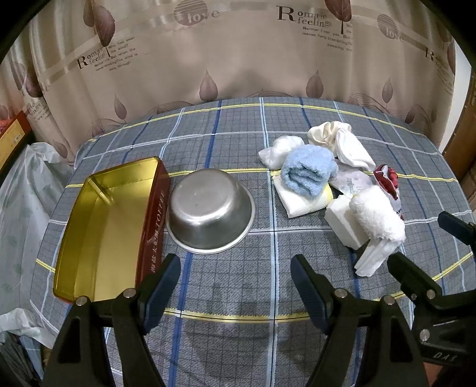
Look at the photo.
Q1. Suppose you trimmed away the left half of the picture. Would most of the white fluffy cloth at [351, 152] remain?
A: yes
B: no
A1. A

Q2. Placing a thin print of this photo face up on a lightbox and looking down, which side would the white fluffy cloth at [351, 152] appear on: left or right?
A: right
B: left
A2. A

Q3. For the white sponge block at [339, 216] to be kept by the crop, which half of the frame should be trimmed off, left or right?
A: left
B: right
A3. A

